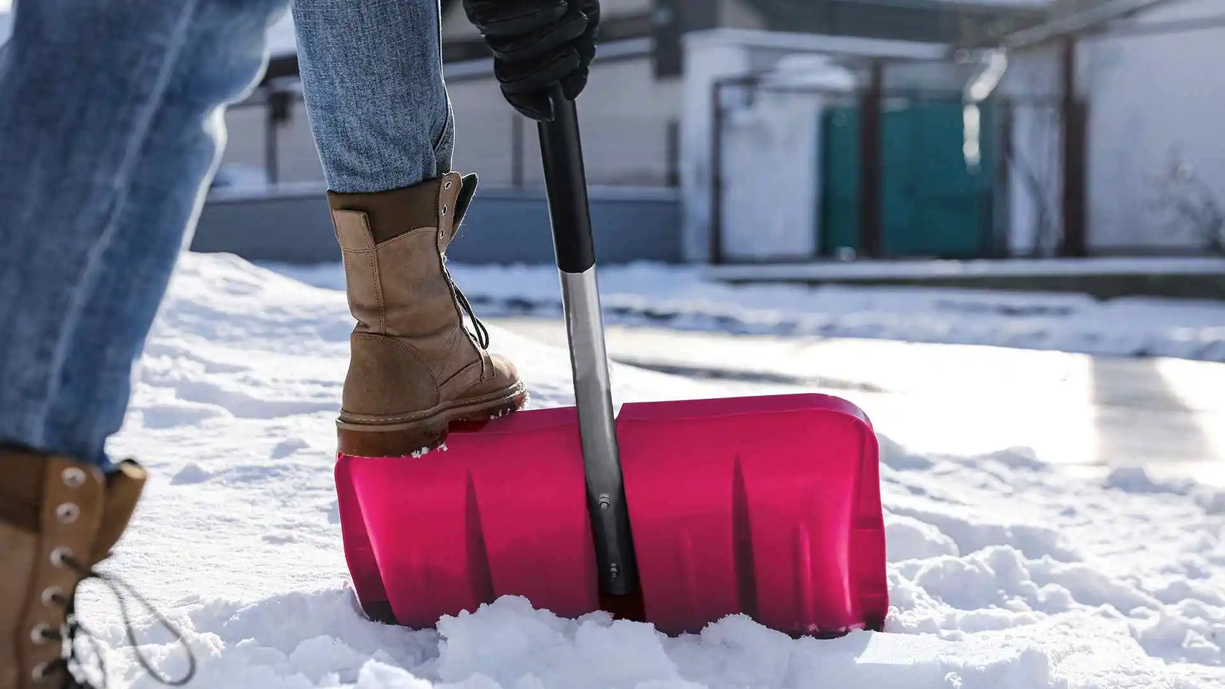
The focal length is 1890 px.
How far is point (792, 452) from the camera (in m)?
1.579
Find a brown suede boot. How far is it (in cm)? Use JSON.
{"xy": [412, 324], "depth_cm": 162.0}
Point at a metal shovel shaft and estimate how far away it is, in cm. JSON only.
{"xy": [586, 344], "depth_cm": 156.5}
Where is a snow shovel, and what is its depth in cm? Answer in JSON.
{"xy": [625, 493], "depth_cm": 159.6}
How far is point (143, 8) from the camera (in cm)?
128.0
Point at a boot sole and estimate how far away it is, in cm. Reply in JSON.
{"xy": [424, 427], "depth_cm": 160.6}
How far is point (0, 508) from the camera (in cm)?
126.0
